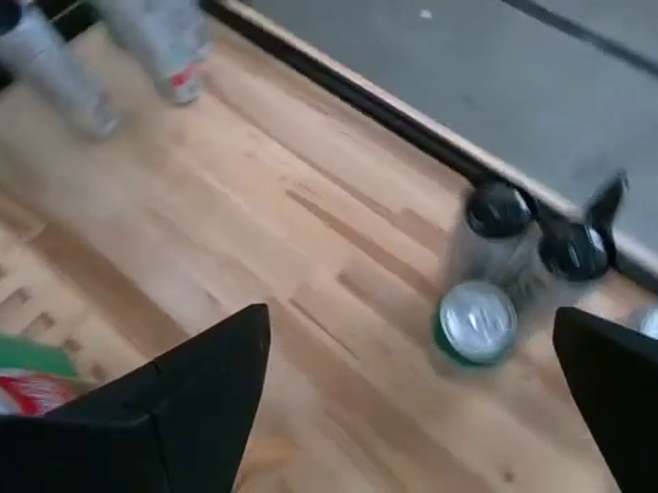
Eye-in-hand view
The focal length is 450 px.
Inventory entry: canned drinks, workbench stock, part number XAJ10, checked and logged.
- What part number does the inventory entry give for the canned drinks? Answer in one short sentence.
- The part number given is XAJ10.
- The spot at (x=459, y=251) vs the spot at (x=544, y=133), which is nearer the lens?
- The spot at (x=459, y=251)
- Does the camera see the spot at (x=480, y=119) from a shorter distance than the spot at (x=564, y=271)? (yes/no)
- No
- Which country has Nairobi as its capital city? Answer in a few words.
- Kenya, in East Africa
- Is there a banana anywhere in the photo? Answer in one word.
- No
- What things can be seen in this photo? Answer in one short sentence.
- A wooden surface holds a green can with a silver top, two black-topped containers, some greyish containers and a green and red item, with black gripper fingers in front.
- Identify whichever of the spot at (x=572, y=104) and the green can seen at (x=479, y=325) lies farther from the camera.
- The spot at (x=572, y=104)
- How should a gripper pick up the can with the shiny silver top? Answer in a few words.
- Grip its sides gently, keeping it upright.
